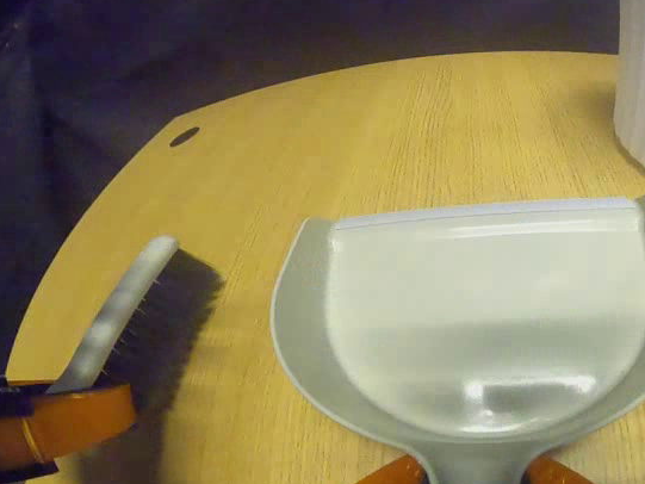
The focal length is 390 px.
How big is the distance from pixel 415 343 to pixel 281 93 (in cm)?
50.9

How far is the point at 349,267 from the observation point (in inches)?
7.92

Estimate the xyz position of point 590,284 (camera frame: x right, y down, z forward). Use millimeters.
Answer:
(118, 20, 138)

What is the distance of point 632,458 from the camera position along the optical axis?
3.69 inches

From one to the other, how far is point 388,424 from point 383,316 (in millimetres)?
61

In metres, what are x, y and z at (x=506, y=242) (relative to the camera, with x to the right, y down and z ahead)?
(0.087, -0.001, 0.168)

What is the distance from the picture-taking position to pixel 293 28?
20.66 inches

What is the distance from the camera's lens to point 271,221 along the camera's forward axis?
0.306 metres

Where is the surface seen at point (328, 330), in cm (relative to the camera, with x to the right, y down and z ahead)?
(0.2, 4.9, 18.6)

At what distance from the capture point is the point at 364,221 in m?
0.209

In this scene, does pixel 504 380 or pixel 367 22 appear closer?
pixel 504 380

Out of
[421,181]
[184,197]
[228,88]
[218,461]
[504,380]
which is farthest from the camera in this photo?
[228,88]

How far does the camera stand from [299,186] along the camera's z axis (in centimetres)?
32.6

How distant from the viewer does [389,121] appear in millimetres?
360

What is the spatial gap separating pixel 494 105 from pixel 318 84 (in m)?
0.288

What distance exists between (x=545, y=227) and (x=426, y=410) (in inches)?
4.51

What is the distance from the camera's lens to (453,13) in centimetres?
42.4

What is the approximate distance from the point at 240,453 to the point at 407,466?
0.110 metres

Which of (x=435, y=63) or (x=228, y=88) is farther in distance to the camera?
(x=228, y=88)

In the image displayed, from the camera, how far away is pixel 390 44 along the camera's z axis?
0.497 meters

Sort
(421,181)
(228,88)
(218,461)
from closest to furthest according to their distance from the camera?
(218,461)
(421,181)
(228,88)

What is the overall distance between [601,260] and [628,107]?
15.6cm

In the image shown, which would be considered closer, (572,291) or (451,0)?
(572,291)
